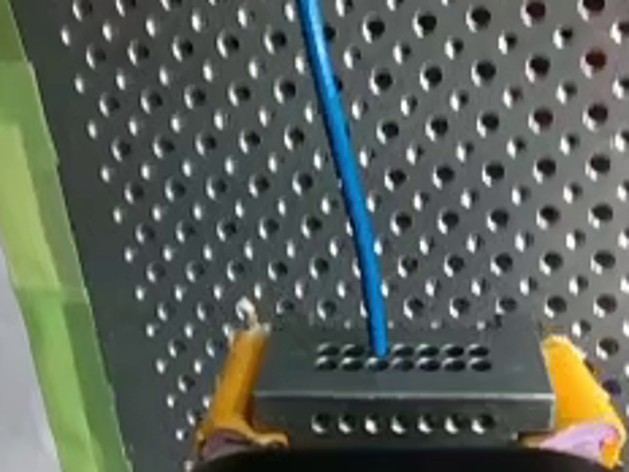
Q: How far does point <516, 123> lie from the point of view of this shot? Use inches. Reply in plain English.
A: Close to 12.0 inches.
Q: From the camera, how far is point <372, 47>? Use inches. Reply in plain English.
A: Looks like 12.3 inches.
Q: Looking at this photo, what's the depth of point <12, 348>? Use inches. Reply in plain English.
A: It's roughly 17.1 inches from the lens.
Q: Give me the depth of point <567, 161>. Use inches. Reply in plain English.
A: Depth: 12.0 inches.
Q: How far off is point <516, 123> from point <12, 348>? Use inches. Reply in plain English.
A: It's about 11.1 inches.
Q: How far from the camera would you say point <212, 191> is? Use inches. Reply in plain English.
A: Roughly 14.2 inches from the viewpoint.
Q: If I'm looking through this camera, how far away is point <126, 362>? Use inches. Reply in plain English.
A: Approximately 16.2 inches.
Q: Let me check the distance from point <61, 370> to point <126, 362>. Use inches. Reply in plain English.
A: About 1.5 inches apart.
